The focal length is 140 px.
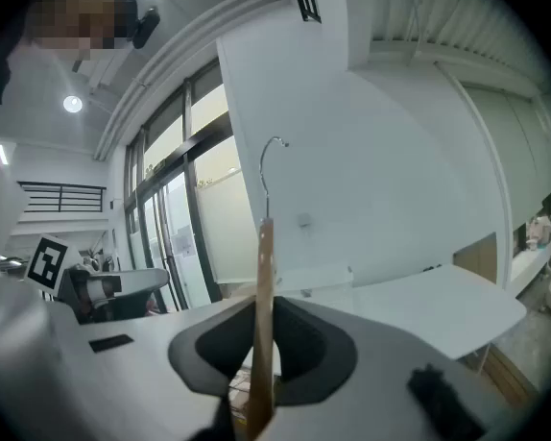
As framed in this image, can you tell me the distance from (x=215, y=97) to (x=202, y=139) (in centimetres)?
98.4

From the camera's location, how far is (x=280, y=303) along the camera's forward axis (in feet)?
0.312

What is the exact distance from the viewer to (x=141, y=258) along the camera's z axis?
2308 mm

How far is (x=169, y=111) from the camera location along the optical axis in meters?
2.323

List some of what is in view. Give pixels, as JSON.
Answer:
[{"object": "hanger", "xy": [263, 295]}]

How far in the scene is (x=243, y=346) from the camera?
0.076 m

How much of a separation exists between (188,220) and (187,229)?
4.80 inches

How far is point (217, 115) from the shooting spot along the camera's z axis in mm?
1804

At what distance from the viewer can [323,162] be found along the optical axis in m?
0.968

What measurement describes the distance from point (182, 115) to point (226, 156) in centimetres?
153.9

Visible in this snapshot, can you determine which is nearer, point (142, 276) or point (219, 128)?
point (142, 276)

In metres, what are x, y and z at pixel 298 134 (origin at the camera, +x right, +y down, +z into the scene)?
(0.180, -0.669, 1.025)

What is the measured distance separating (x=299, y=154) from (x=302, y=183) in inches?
8.95

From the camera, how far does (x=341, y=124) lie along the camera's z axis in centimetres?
91.8

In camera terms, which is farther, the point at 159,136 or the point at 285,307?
the point at 159,136

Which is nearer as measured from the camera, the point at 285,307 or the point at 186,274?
the point at 285,307

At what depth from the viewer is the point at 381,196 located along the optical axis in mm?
838

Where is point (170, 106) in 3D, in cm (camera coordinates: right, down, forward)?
(-238.1, -268.0, 234.3)
